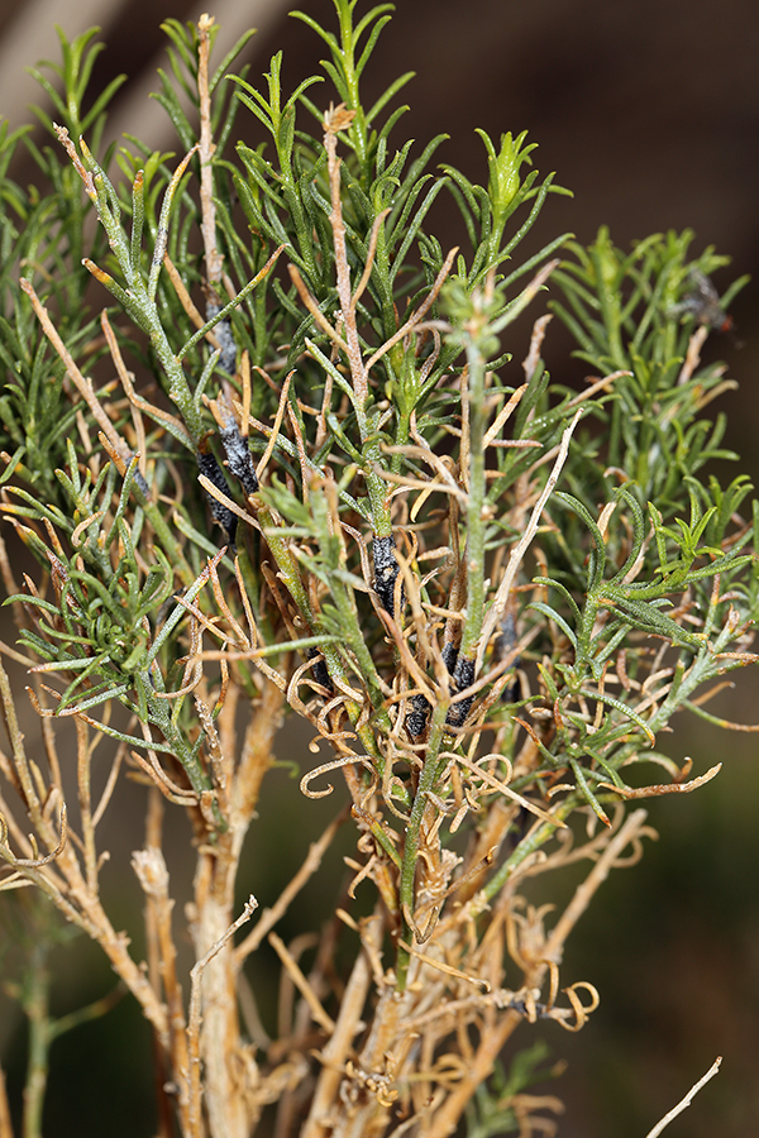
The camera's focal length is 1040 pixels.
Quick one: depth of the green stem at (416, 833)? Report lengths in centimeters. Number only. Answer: 14.1
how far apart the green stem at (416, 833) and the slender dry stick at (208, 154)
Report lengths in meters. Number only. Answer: 0.104
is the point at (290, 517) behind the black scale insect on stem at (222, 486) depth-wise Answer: no
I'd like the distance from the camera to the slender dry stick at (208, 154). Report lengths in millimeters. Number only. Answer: 156
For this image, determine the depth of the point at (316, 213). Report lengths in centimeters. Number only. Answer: 14.6
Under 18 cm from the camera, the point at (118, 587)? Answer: yes
